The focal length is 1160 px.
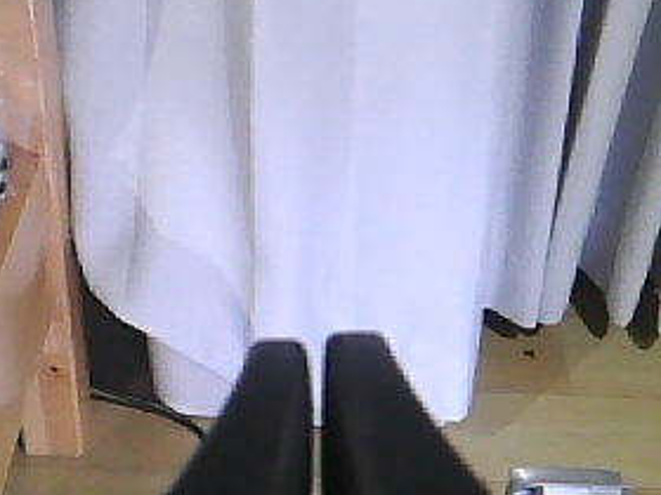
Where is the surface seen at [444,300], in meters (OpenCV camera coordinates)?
(0.115, 0.053, 1.197)

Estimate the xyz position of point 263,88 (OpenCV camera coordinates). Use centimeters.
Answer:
(-5.9, -13.9, 101.4)

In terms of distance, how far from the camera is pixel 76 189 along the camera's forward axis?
109.6 cm

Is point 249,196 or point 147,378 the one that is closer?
point 249,196

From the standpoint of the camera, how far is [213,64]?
103.9cm

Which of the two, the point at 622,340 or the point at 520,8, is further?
the point at 622,340

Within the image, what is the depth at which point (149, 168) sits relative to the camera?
3.570ft

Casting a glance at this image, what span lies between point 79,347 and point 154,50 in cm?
33.1

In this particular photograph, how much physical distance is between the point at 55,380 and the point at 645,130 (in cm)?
68.0

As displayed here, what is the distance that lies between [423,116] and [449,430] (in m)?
0.43

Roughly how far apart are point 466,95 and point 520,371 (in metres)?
0.47

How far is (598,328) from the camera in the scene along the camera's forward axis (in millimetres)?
1487

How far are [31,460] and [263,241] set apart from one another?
389mm

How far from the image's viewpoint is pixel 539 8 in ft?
3.76

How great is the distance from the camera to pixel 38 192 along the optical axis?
1.01m

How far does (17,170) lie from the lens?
3.240ft

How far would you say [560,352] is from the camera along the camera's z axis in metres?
1.46

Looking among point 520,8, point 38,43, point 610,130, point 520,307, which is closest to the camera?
point 38,43

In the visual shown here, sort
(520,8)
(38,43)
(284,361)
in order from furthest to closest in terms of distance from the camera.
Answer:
(520,8), (38,43), (284,361)

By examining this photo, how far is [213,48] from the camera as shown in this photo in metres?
1.03

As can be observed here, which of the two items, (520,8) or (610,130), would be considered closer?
(520,8)

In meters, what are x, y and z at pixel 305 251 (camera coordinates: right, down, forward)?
(-0.024, 0.003, 1.129)
